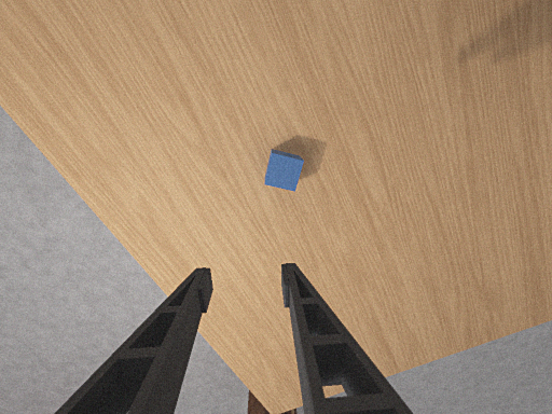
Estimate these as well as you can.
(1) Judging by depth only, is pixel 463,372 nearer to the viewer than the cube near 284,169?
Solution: No.
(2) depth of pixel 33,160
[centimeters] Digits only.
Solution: 97.9
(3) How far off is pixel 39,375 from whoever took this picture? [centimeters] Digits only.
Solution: 146.0
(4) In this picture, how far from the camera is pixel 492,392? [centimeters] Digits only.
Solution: 169.0
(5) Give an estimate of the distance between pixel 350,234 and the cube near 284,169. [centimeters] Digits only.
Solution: 19.7
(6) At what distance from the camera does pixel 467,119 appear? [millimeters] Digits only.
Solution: 367
